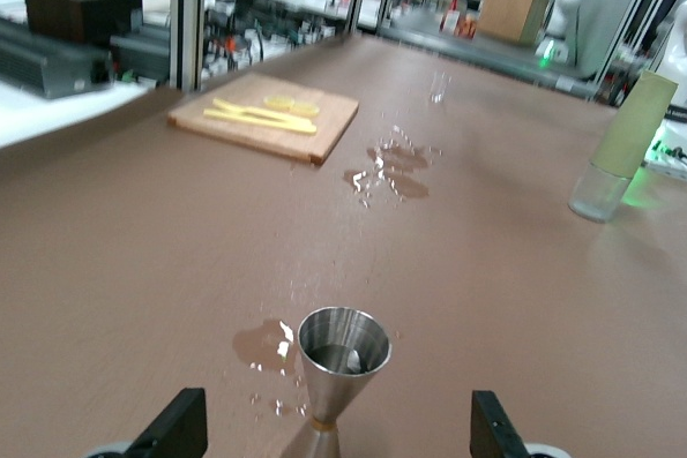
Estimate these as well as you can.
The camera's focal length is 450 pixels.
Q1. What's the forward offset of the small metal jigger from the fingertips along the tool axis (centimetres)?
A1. 8.2 centimeters

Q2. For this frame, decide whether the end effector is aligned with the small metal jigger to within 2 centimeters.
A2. yes

